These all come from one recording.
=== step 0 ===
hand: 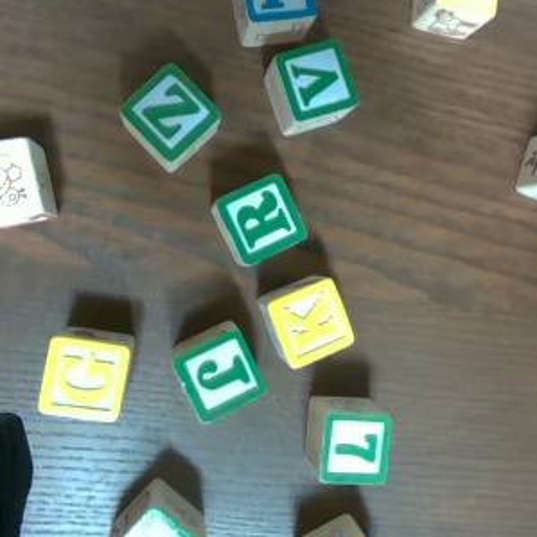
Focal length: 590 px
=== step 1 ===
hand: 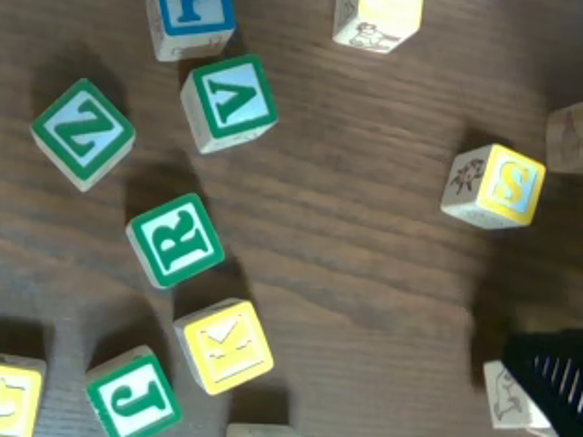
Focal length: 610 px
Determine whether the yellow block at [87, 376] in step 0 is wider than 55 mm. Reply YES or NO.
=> NO
